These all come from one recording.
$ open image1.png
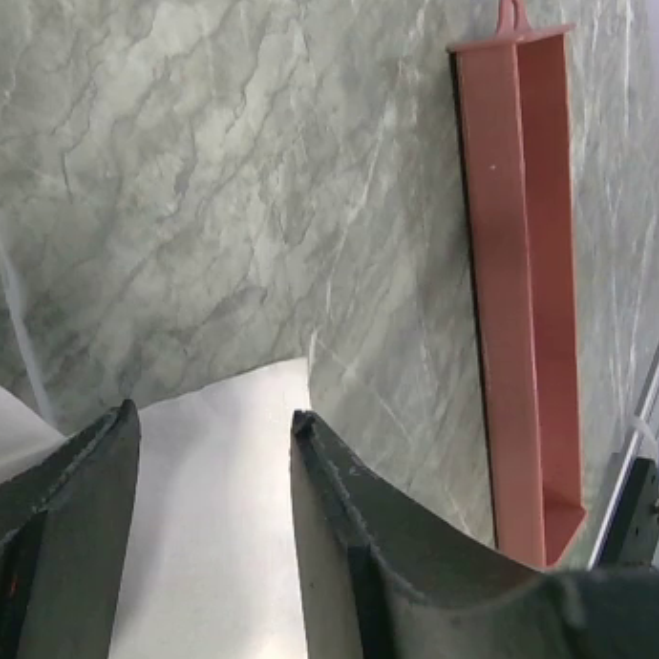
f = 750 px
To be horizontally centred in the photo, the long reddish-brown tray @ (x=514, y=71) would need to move left.
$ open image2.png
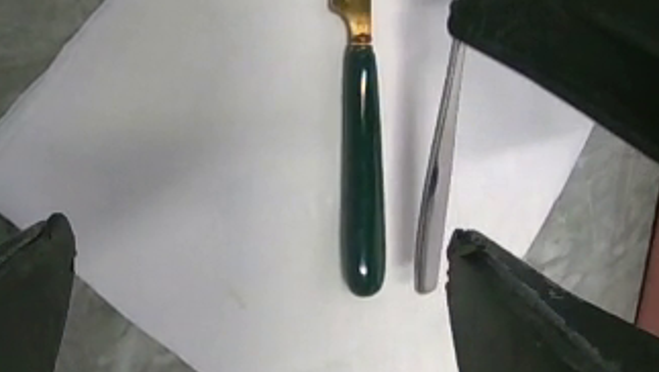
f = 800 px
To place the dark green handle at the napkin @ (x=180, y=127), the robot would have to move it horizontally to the left in the image.
